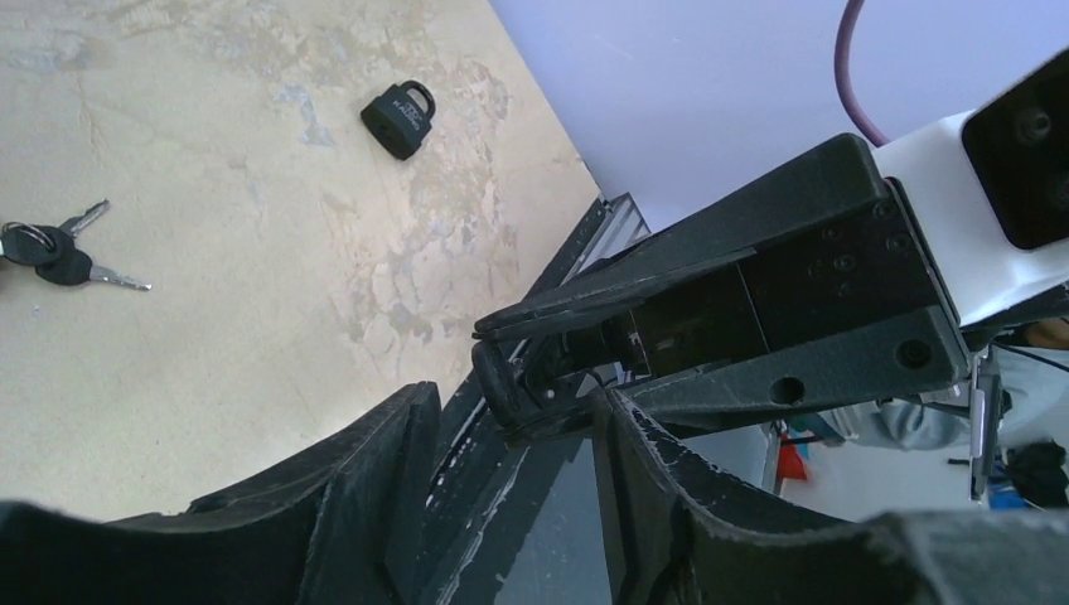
Which is nearer in depth, the key near (76,223) or the black padlock? Return JSON.
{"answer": "key"}
the black padlock how wide
Report lengths in inches. Return JSON.
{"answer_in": 2.0}
